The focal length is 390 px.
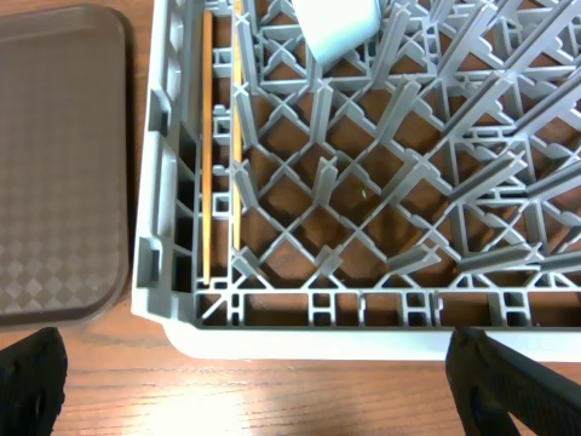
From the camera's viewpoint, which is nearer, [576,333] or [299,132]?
[576,333]

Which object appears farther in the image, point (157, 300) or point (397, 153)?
point (397, 153)

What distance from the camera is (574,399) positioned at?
66 mm

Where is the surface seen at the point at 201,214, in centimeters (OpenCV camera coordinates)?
(-7.0, -0.2, 30.4)

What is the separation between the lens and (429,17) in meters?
0.34

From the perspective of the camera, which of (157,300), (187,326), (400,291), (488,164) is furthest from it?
(488,164)

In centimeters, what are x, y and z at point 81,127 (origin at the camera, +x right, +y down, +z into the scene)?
(-19.1, -8.2, 33.9)

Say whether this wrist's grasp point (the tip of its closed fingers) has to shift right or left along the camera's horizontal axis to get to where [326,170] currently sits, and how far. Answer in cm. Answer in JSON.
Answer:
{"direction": "right", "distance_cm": 3.2}

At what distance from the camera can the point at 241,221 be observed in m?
0.31

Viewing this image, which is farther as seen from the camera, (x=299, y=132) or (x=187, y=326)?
(x=299, y=132)

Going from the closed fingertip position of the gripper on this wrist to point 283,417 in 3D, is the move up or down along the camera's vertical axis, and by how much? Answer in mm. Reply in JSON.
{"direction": "down", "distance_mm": 111}

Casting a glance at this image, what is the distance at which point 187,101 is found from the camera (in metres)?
0.29

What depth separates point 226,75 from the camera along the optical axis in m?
0.34

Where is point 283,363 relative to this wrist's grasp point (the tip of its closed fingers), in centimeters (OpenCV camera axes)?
(0.5, 7.5, 20.1)

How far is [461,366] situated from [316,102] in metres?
0.20

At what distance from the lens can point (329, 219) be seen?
31.6cm

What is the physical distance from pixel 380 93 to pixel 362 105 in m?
0.02

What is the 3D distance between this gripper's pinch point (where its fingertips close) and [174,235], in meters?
0.19

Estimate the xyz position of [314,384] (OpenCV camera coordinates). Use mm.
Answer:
(17, 122, 292)

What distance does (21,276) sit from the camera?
12.14 inches

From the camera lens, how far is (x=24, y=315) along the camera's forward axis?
0.30 m

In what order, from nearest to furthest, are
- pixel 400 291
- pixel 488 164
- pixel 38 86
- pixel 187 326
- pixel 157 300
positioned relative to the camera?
pixel 157 300 < pixel 187 326 < pixel 400 291 < pixel 488 164 < pixel 38 86

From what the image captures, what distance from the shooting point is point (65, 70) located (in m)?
0.35

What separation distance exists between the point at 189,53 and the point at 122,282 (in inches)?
7.47

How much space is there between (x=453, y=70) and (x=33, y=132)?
36.6cm

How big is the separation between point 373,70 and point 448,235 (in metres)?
0.14

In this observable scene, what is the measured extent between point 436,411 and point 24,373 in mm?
286
